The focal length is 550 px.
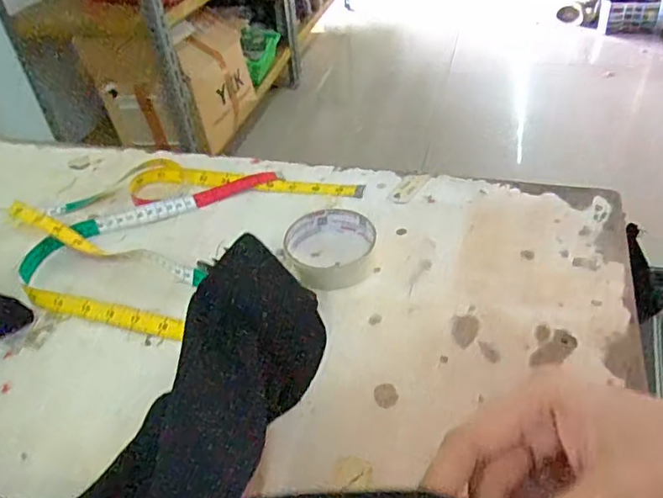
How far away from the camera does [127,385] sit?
1.363 ft

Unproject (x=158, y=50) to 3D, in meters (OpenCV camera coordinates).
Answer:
(-0.481, -0.553, 1.525)

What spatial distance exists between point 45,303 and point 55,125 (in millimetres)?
1418

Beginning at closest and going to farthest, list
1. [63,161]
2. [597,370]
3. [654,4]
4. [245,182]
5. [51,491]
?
1. [51,491]
2. [597,370]
3. [245,182]
4. [63,161]
5. [654,4]

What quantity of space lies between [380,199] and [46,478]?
364mm

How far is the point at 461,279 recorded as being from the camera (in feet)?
1.49

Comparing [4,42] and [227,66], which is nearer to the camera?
[4,42]

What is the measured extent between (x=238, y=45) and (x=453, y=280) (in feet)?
5.45

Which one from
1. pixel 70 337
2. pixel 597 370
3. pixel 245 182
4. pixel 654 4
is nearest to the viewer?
pixel 597 370

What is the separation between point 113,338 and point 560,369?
343mm

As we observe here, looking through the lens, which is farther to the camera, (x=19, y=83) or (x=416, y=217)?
(x=19, y=83)

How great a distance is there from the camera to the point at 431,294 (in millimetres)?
448

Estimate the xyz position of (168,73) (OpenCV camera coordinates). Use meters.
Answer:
(-0.464, -0.499, 1.563)

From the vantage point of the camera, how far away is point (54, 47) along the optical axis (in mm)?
1551

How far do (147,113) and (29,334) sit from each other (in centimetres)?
130.7

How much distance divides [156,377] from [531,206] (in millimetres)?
367

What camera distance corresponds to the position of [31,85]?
1615mm

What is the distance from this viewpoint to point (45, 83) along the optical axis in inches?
63.23

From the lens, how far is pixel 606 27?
2407mm

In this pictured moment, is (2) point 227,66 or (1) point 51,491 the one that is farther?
(2) point 227,66

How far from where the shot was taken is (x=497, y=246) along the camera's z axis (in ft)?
1.59

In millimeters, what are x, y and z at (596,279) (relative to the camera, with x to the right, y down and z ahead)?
(214, 25, 444)

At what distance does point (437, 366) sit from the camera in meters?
0.40
